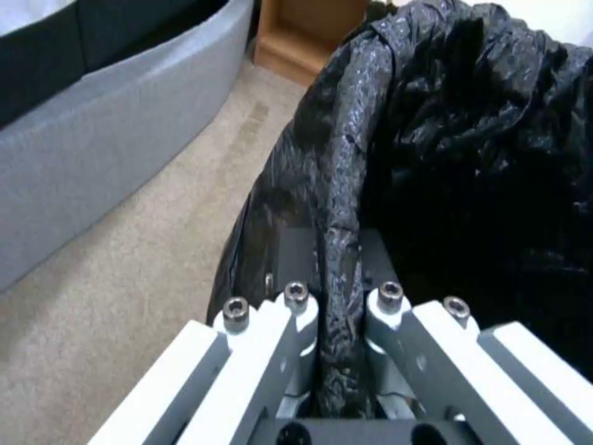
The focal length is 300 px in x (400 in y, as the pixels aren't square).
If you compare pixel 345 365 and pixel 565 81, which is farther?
pixel 565 81

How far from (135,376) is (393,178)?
0.408m

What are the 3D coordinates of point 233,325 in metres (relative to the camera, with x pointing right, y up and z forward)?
(-0.018, -0.022, 0.086)

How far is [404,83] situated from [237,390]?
0.128 metres

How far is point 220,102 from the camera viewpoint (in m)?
0.826

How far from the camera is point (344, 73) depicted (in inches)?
5.07

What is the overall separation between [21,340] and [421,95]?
0.524 meters

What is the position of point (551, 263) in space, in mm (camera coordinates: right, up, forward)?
(170, -21, 201)

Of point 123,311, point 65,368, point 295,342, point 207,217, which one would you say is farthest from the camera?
point 207,217

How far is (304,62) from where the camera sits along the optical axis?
41.42 inches

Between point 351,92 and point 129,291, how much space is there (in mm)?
477

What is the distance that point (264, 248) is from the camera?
0.435ft

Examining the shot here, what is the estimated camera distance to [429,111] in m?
0.162

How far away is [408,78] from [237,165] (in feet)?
2.037

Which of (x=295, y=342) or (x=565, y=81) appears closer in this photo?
(x=295, y=342)

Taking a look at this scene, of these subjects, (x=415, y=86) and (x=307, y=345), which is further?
(x=415, y=86)

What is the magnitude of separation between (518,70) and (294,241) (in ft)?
0.448

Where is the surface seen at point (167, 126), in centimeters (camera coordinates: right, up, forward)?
(-26.7, 14.7, 61.7)

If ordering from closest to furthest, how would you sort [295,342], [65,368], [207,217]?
[295,342] < [65,368] < [207,217]

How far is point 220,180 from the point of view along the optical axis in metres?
0.685

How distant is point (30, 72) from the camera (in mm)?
359

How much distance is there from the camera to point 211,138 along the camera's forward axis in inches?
30.06

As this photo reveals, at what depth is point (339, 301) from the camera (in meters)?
0.095
